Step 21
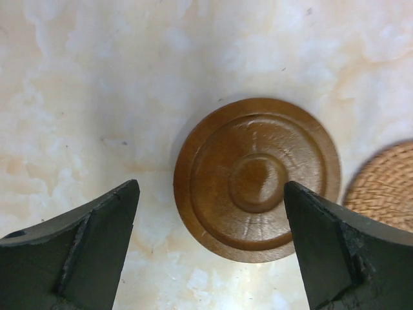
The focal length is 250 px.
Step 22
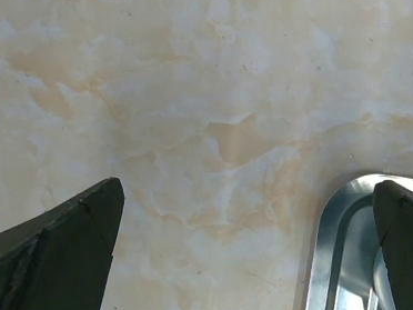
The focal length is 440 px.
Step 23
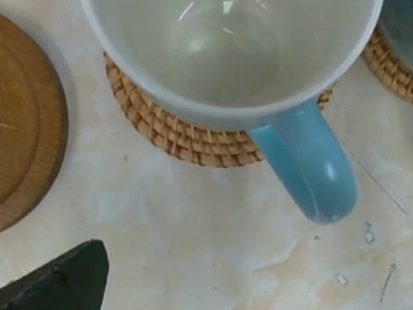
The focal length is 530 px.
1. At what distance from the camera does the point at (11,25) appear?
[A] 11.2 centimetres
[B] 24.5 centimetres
[B] 24.5 centimetres
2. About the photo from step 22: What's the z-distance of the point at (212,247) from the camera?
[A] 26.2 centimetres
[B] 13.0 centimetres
[A] 26.2 centimetres
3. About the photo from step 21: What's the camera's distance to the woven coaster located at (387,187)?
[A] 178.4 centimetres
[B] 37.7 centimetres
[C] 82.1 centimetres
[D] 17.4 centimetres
[D] 17.4 centimetres
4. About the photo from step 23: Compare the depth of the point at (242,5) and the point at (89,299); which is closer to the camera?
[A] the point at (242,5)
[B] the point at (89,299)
[B] the point at (89,299)
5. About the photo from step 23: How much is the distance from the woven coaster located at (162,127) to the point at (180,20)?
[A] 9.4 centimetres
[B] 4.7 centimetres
[B] 4.7 centimetres
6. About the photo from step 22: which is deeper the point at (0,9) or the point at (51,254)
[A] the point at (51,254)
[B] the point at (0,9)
[B] the point at (0,9)
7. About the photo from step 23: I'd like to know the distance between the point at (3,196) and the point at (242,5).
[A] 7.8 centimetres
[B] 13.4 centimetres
[B] 13.4 centimetres
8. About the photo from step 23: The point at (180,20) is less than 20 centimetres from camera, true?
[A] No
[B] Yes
[A] No
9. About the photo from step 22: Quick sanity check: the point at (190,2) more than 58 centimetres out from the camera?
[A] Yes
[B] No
[B] No
